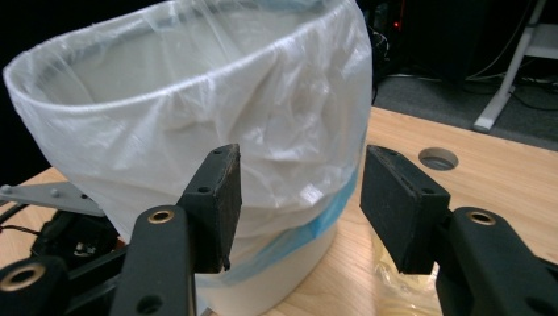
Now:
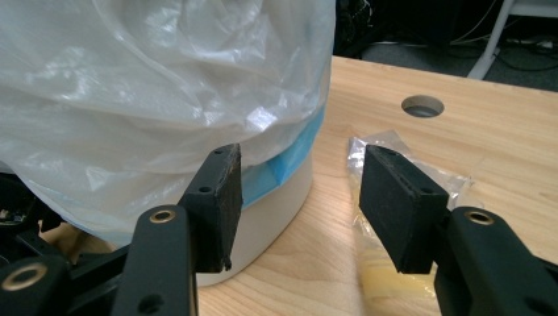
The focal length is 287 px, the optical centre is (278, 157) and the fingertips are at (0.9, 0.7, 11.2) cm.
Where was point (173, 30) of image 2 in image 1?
[260, 142]
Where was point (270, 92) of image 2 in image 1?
[318, 172]
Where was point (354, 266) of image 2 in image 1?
[374, 310]
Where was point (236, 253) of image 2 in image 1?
[268, 290]
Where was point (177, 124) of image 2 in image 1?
[257, 208]
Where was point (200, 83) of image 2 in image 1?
[273, 176]
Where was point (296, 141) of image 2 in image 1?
[331, 203]
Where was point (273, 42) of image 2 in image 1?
[323, 135]
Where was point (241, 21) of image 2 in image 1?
[303, 125]
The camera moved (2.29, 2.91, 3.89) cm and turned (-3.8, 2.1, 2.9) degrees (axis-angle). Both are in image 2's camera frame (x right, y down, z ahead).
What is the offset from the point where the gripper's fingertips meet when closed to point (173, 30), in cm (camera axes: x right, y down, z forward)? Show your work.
Same point in image 1: (260, 142)
Lens distortion: small
Corrected for the turn = (260, 142) rotated by (3.8, -2.1, -2.9) degrees = (248, 124)
Parallax in y = 124 - 30 = 94 px
Pixels from centre = 124 - 157 = -33 px
Depth = (focal length * move down - pixels from centre * move ahead) / parallax = (287 * 2.91 - (-33) * 3.89) / 94 = (835.17 - (-128.37)) / 94 = 963.54 / 94 = 10.3 cm
Right of the camera = (x - centre x) * depth / focal length = (173 - 278) * 10.3 / 287 = -3.8 cm
Down from the camera = (y - centre y) * depth / focal length = (30 - 157) * 10.3 / 287 = -4.6 cm
Offset = (right, down, depth) - fingertips = (-3.8, -4.6, 10.3) - (0.9, 0.7, 11.2) = (-4.7, -5.3, -0.9) cm
Is that point where the fingertips would close? no
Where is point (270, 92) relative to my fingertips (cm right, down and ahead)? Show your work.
Same point in image 1: (318, 172)
Lens distortion: small
Corrected for the turn = (318, 172) rotated by (3.8, -2.1, -2.9) degrees = (308, 151)
Parallax in y = 151 - 92 = 59 px
Pixels from centre = 151 - 157 = -6 px
Depth = (focal length * move down - pixels from centre * move ahead) / parallax = (287 * 2.91 - (-6) * 3.89) / 59 = (835.17 - (-23.34)) / 59 = 858.51 / 59 = 14.6 cm
Right of the camera = (x - centre x) * depth / focal length = (270 - 278) * 14.6 / 287 = -0.4 cm
Down from the camera = (y - centre y) * depth / focal length = (92 - 157) * 14.6 / 287 = -3.3 cm
Offset = (right, down, depth) - fingertips = (-0.4, -3.3, 14.6) - (0.9, 0.7, 11.2) = (-1.3, -4.0, 3.4) cm
Is that point where the fingertips would close? no
